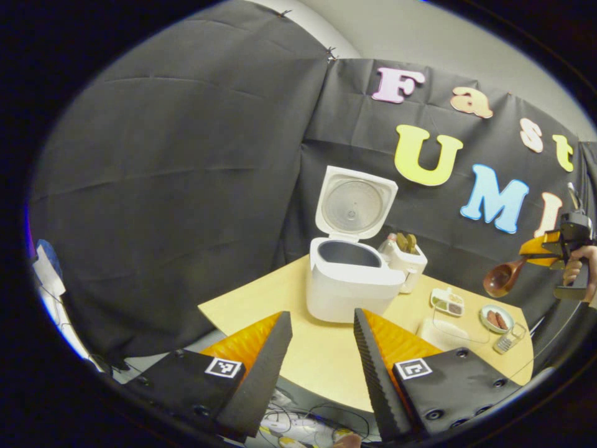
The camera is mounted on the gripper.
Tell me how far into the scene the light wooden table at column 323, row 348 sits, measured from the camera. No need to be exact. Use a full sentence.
Along the camera's viewing axis, the light wooden table at column 323, row 348 is 40 cm out.
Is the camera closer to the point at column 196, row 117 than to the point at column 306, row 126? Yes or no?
Yes.
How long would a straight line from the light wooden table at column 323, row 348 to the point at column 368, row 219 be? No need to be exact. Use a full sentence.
The actual distance between the light wooden table at column 323, row 348 and the point at column 368, row 219 is close to 51 cm.
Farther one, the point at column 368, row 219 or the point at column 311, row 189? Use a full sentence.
Of the pair the point at column 368, row 219 and the point at column 311, row 189, the one farther out is the point at column 311, row 189.
